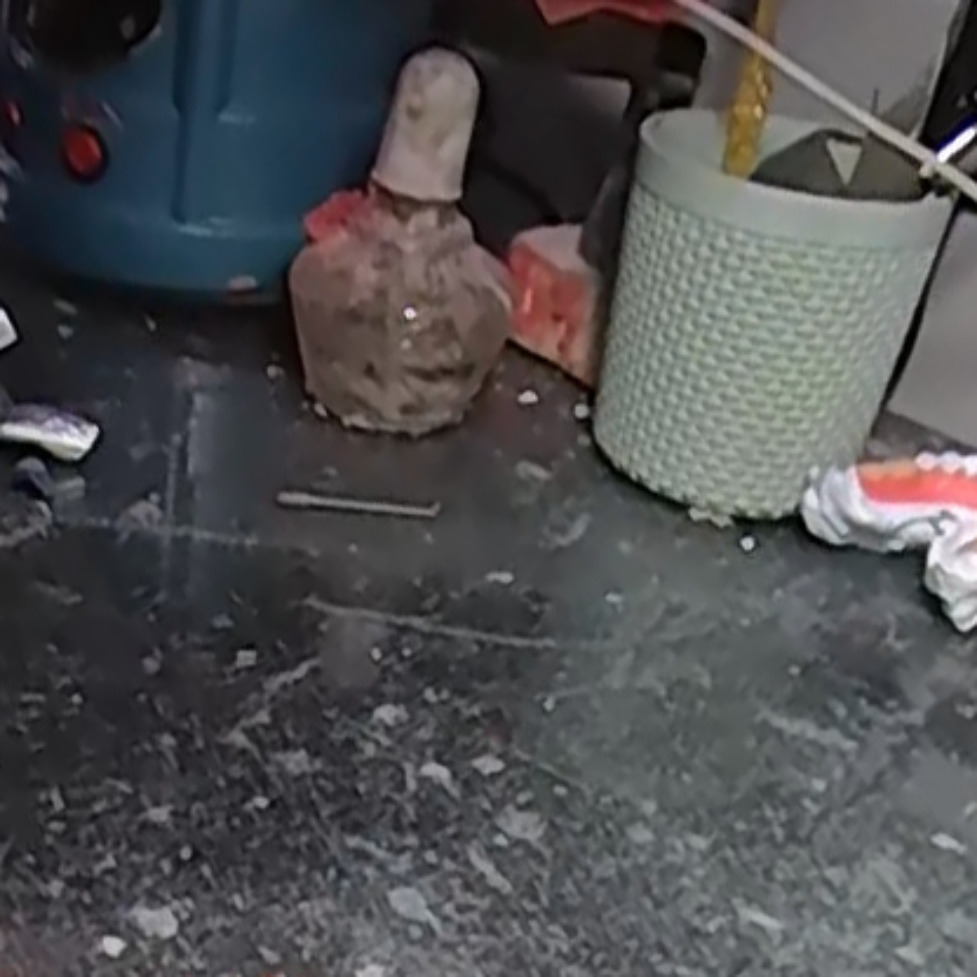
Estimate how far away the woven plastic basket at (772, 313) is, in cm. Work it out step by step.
Edges: (796, 190), (680, 504)
True size ≈ 10.7 cm
Size in the image = sqrt((796 - 680)^2 + (504 - 190)^2) = 335 px
Focal length ≈ 1570 px
Depth = focal length * true size / size in the image = 1570 * 10.7 / 335 = 50.1 cm
